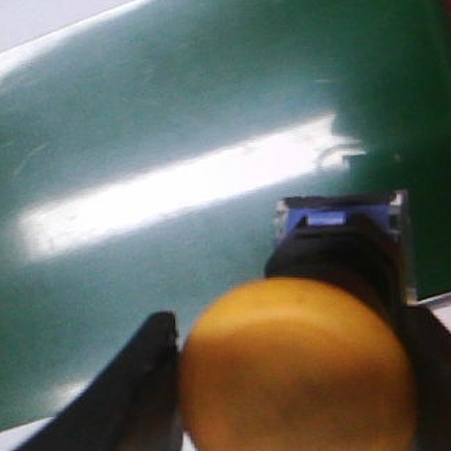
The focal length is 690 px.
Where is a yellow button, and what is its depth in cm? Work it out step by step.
Position in the image: (297, 384)
Endpoints: (179, 394), (413, 394)
Size in pixels = 413 − 179 = 234 px
Actual size ≈ 3.4 cm
Depth = focal length × actual size ÷ size in pixels = 690 × 3.4 ÷ 234 = 10.0 cm
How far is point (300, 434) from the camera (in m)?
0.097
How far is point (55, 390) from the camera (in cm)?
28.9
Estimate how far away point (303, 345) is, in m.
0.096
